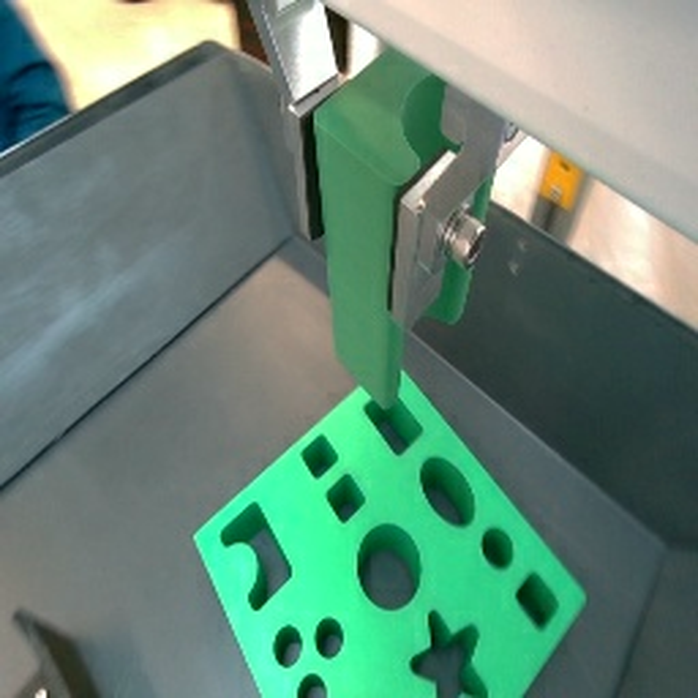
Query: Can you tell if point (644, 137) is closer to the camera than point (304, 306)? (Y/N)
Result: Y.
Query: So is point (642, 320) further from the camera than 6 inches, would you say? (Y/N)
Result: Y.
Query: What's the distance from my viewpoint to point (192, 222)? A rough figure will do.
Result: It's 21 inches away.
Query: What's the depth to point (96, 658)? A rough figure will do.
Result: It's 14 inches away.
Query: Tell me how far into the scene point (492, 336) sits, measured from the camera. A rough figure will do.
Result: Estimated at 17 inches.
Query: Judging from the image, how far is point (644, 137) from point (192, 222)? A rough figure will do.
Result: Around 21 inches.
